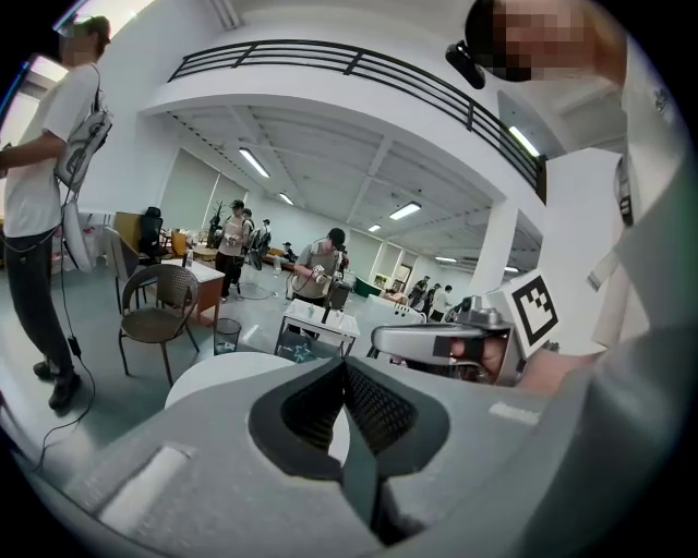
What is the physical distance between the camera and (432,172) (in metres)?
1.902

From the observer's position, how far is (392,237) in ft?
14.840

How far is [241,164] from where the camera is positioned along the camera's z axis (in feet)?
11.623

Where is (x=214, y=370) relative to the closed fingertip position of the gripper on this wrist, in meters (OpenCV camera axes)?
(-0.423, 0.246, 0.286)

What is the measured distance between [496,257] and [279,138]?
3.527 meters

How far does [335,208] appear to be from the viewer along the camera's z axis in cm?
473.8

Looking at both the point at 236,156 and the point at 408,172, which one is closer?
the point at 408,172

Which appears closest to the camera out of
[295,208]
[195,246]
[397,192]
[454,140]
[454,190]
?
[454,140]

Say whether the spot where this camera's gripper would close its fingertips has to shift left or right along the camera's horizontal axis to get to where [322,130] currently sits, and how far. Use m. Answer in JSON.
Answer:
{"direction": "left", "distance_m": 0.317}

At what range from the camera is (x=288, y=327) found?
1762mm

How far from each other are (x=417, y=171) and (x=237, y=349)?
310.9cm

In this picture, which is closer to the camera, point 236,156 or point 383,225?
point 236,156

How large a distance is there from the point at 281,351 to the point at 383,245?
3.827 meters

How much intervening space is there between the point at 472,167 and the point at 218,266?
12.557 feet

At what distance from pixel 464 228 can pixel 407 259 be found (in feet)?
6.046

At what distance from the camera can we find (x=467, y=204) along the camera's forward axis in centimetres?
222.2

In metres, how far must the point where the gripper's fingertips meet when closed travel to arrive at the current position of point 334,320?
1.486

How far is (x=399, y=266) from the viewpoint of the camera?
465.2cm

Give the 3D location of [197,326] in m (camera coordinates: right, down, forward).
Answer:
(-1.464, 0.505, 1.271)

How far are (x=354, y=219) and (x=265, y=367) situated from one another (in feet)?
16.400

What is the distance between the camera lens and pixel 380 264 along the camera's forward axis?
4761 millimetres

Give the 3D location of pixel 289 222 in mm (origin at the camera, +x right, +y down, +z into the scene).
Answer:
(-1800, -1711, 5016)

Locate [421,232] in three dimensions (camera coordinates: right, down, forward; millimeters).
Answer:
(1967, -1119, 3959)

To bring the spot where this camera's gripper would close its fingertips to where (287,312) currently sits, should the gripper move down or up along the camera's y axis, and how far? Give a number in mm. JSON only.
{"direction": "down", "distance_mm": 269}

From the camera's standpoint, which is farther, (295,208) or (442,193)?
(295,208)

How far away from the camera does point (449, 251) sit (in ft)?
13.863

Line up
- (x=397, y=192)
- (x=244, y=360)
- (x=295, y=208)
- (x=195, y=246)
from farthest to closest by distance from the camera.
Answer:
(x=295, y=208) > (x=195, y=246) > (x=397, y=192) > (x=244, y=360)
